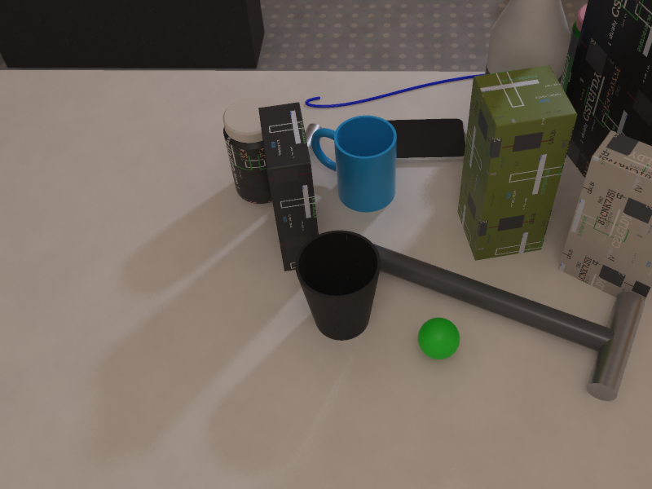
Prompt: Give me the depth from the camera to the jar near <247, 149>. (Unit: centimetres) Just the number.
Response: 78.2

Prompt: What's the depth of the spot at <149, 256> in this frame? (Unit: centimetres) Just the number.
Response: 81.7

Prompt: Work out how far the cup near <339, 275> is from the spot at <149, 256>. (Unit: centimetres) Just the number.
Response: 22.1

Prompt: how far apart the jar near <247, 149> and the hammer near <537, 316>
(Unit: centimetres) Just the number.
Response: 33.9

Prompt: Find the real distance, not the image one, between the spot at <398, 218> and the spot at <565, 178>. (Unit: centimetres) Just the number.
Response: 20.0

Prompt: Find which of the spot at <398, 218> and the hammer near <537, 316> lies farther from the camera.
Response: spot at <398, 218>

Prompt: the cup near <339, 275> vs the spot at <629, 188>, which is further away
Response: cup near <339, 275>

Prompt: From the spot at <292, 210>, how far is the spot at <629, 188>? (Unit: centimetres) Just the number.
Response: 30.5

